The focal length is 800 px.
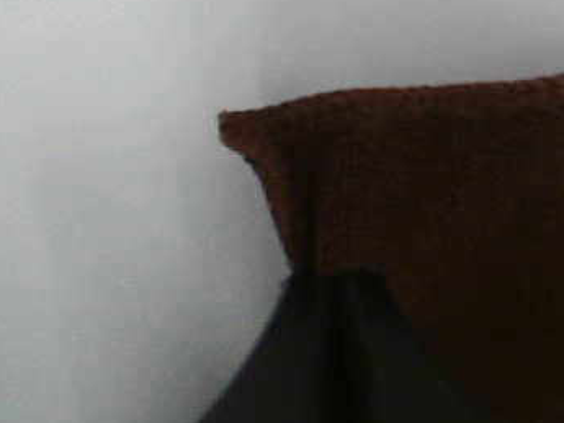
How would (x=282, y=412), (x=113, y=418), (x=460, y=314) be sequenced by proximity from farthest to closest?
(x=113, y=418)
(x=460, y=314)
(x=282, y=412)

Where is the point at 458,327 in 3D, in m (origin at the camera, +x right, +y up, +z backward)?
(0.031, -0.021, -0.145)

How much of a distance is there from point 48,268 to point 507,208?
9.4 centimetres

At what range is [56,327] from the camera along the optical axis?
0.558 feet

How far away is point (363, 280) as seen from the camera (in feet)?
0.380

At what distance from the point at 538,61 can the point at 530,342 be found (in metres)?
0.065

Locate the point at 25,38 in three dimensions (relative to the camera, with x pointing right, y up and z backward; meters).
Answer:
(-0.057, 0.039, -0.181)

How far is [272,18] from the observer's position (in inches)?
7.03

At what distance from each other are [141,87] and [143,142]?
0.013 meters

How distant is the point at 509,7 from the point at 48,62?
0.340ft

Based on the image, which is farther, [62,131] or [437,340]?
[62,131]

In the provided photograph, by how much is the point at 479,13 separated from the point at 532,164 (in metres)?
0.048

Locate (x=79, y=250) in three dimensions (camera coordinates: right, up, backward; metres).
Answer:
(-0.042, -0.008, -0.173)

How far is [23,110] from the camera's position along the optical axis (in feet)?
0.584

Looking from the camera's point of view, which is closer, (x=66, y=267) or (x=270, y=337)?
(x=270, y=337)

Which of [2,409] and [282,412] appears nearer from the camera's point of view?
[282,412]

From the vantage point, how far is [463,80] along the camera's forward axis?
0.570ft

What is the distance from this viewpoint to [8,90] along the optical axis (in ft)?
0.587

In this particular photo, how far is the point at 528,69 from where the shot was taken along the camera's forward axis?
6.83 inches

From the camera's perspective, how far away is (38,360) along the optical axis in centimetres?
16.9

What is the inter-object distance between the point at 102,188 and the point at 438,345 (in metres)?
0.077

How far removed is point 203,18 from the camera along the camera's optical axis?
0.179 metres

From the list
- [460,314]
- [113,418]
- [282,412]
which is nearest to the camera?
[282,412]
